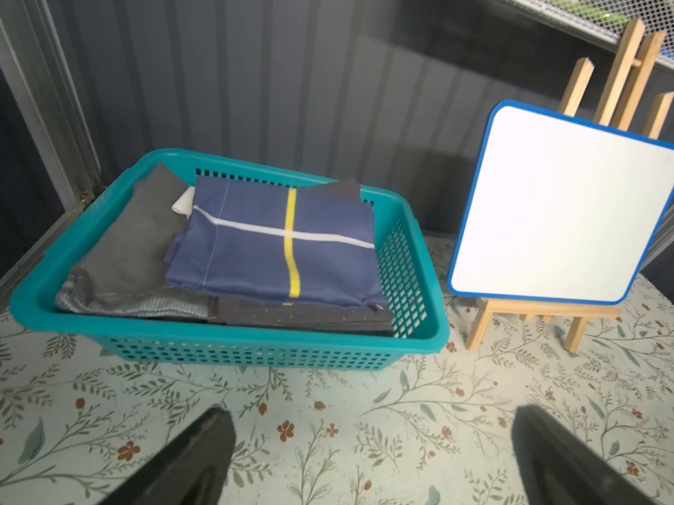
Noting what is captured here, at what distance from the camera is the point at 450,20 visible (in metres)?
0.40

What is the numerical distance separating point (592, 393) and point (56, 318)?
0.59 metres

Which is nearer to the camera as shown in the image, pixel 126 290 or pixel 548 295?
pixel 126 290

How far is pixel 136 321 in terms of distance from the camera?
9.30 inches

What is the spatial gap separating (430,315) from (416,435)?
121mm

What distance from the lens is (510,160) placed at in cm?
30.6

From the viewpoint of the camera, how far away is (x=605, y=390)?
1.264 feet

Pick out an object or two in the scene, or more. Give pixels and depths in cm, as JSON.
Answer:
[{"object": "folded pillowcase", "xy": [276, 245], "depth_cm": 32.7}, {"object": "wooden easel", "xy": [619, 73], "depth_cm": 29.3}, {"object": "teal basket", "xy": [221, 333], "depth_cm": 24.0}]

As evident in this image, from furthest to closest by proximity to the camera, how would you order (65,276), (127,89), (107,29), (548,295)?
(127,89) > (107,29) > (548,295) > (65,276)

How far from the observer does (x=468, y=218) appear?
0.32 m

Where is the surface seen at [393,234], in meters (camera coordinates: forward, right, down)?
(0.437, 0.087, -0.025)

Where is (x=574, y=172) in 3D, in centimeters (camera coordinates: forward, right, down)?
(31.9, 27.9, -8.8)

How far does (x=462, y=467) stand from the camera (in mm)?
291

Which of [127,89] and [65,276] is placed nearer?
[65,276]

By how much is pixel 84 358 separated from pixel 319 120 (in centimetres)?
39.9

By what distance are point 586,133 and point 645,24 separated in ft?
0.43

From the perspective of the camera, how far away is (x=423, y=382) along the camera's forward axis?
352 mm

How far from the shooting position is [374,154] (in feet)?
1.69
